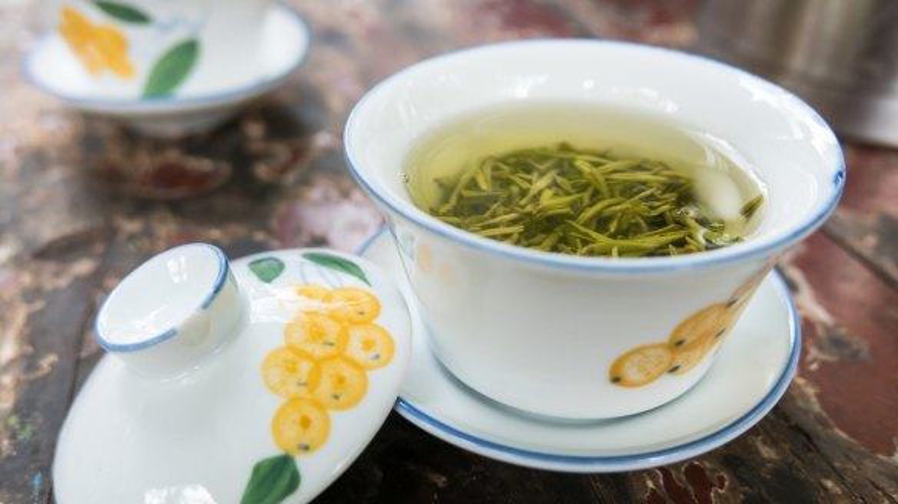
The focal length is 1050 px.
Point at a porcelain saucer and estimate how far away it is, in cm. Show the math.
Pixel: (621, 437)
Endpoints: (397, 406), (788, 384)
Apparent size = sqrt((788 - 397)^2 + (406 - 384)^2) = 392 px
Real size ≈ 7.7 cm
Distance = focal length * real size / apparent size = 1050 * 7.7 / 392 = 20.6 cm
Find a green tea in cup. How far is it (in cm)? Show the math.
Pixel: (583, 180)
Endpoints: (408, 162), (761, 198)
Apparent size = sqrt((761 - 408)^2 + (198 - 162)^2) = 355 px
Real size ≈ 8.1 cm
Distance = focal length * real size / apparent size = 1050 * 8.1 / 355 = 24.0 cm
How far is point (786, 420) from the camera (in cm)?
22.3
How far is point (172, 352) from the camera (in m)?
0.189
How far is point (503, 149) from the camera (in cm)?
25.3
